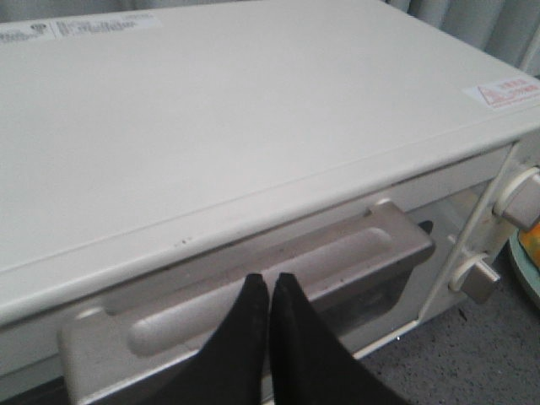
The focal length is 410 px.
| the pale mint-green round plate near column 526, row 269 from gripper fingertips (inches) | 14.2 |
